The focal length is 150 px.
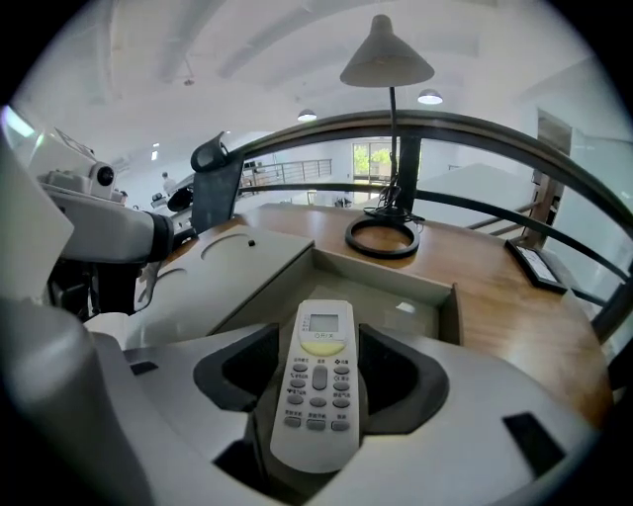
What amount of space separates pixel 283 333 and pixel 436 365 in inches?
5.28

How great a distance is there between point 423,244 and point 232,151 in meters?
0.88

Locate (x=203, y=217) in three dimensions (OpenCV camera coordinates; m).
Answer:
(-0.643, -0.197, 0.706)

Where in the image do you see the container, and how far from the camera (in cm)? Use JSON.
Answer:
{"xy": [447, 315], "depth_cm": 11.3}

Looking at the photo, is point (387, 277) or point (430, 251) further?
point (430, 251)

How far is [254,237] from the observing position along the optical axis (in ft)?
0.73

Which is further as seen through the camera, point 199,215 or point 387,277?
point 199,215

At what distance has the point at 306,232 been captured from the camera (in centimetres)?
33.9

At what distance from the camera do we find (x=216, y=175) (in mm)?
662

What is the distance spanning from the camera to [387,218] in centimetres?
31.5

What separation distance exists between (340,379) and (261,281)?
0.347 ft

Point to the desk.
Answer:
(514, 327)

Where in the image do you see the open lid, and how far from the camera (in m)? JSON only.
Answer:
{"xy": [238, 270], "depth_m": 0.155}

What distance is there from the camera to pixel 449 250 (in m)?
0.23

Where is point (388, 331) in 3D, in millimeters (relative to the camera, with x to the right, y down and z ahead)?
(38, 43, 72)

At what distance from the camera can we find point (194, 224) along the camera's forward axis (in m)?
0.74

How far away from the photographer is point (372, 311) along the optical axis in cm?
15.0

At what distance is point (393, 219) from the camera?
307 mm

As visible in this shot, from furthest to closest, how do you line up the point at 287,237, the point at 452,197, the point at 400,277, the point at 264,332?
the point at 452,197, the point at 287,237, the point at 400,277, the point at 264,332

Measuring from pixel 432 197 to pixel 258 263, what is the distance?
496 mm
